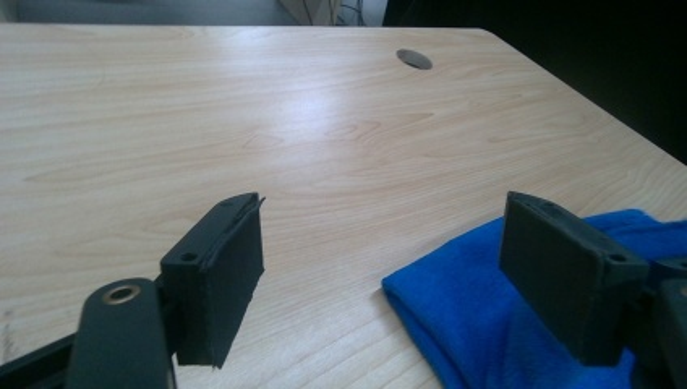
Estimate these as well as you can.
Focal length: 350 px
(1) Depth to point [540, 373], please.
Solution: 17.3 centimeters.
(2) What depth would a depth sensor at the camera report for point [554, 20]?
Solution: 103.3 centimeters.
(3) farther from camera: point [229, 318] than point [18, 196]?
Solution: No.
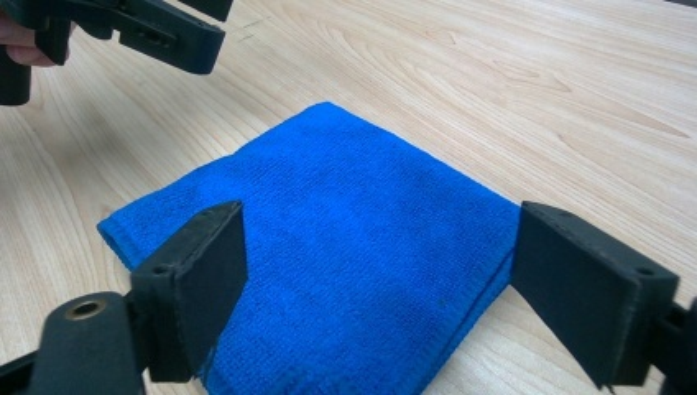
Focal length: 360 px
(4) Depth to point [104, 117], please.
Solution: 26.4 centimeters.
(5) What depth would a depth sensor at the camera report for point [444, 32]?
Solution: 31.5 centimeters.
(6) farther from camera: point [689, 199] than point [180, 348]?
Solution: Yes.
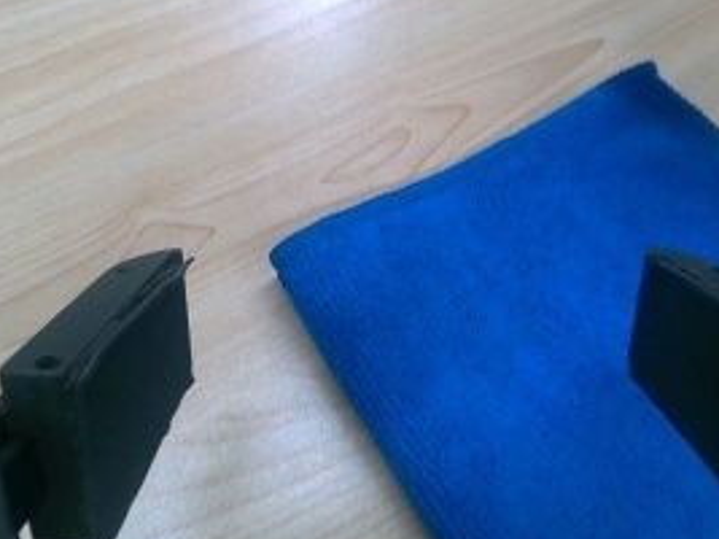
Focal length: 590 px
(7) Depth to point [714, 362], please.
Solution: 8.3 centimeters.
(8) What depth would a depth sensor at the camera report for point [79, 195]?
Solution: 17.2 centimeters.
(9) farther from camera: point [281, 30] than point [79, 483]?
Solution: Yes.
